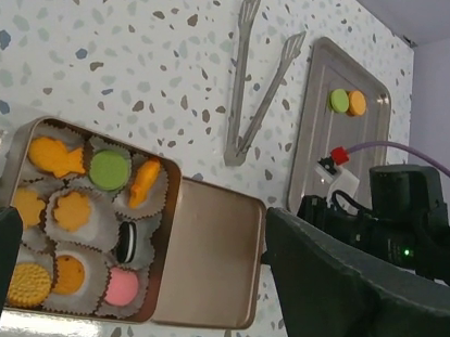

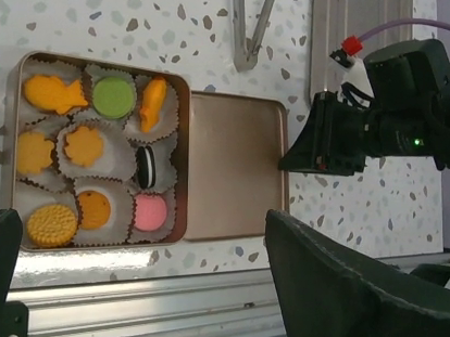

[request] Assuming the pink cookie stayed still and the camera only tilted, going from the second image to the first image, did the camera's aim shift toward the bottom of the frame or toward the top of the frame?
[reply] Toward the top of the frame.
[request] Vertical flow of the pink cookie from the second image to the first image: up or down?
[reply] Down.
